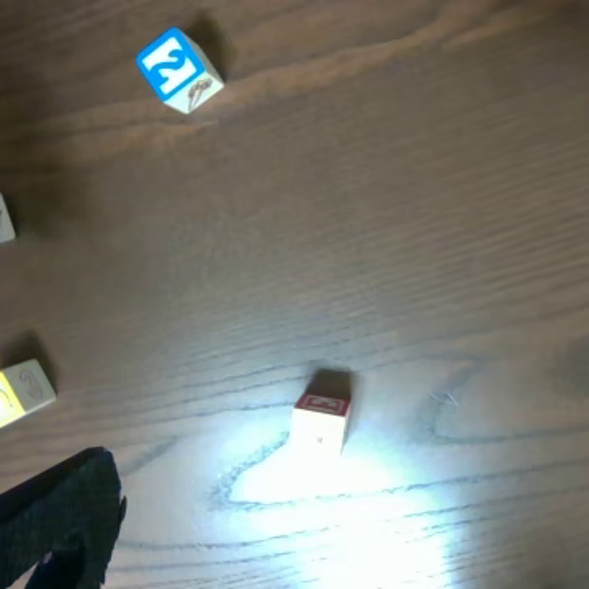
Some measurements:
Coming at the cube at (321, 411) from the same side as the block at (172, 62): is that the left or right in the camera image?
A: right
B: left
B
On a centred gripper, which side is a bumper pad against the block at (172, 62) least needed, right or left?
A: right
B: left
A
